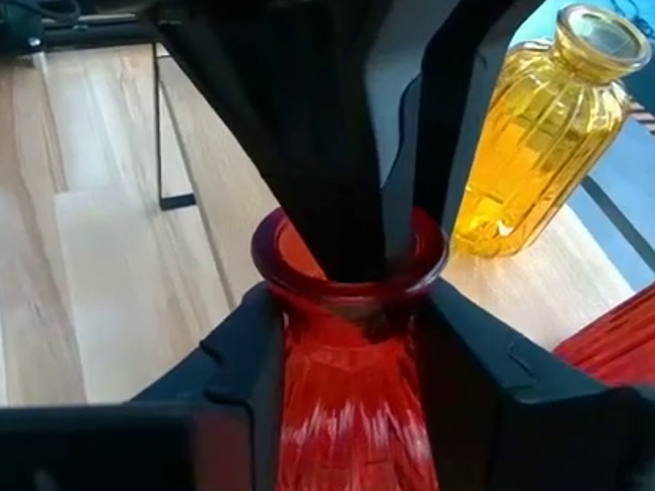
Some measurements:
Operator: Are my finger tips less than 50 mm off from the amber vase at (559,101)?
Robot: no
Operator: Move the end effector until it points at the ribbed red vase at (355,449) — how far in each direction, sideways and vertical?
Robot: 1 mm right and 24 mm down
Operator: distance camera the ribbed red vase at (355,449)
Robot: 102 mm
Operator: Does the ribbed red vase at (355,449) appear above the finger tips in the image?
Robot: no
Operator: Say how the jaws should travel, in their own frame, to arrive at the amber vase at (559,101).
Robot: 87 mm right, 28 mm up and 97 mm forward
